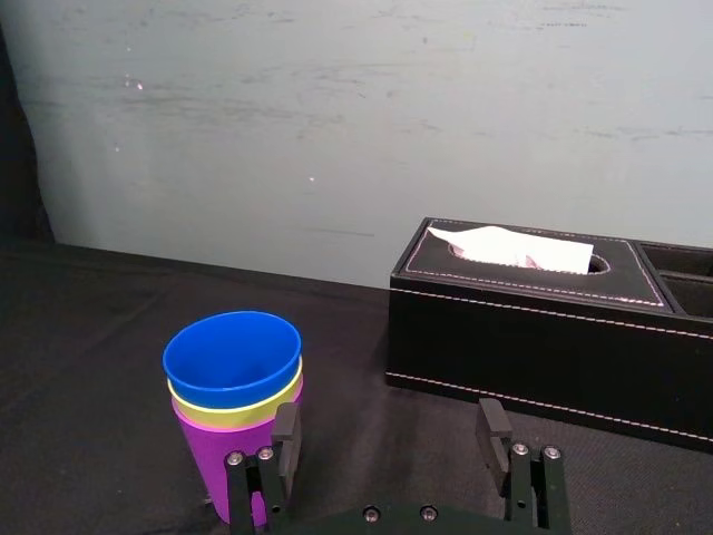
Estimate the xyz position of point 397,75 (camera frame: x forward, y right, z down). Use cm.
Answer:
(62.1, 5.1, -28.3)

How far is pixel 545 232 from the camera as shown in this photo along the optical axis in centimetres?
34.6

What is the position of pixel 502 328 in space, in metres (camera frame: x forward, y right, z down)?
(0.288, 0.093, 0.035)

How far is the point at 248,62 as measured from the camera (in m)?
0.680

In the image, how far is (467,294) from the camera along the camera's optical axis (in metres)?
0.285

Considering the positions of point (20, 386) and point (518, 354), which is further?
point (20, 386)

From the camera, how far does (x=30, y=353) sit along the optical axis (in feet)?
1.228

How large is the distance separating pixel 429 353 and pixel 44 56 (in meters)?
0.912

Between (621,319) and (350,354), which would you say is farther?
(350,354)

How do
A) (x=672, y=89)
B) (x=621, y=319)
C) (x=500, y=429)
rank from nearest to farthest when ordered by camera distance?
1. (x=500, y=429)
2. (x=621, y=319)
3. (x=672, y=89)

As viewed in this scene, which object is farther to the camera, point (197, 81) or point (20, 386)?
point (197, 81)

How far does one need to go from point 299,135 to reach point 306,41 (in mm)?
136

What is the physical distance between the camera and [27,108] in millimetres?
857

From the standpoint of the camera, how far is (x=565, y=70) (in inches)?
21.94

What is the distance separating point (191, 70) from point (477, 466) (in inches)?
28.59

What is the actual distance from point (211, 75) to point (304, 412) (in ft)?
2.015

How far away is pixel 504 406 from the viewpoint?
31.4cm

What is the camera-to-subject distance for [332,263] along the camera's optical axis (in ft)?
2.581

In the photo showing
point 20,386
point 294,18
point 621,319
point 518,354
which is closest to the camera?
point 621,319

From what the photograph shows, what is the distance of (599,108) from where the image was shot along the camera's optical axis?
56.3 cm

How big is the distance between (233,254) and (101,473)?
61.1cm

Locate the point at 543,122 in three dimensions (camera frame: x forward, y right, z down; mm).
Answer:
(589, 246, -206)

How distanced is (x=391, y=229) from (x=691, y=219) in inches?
16.44
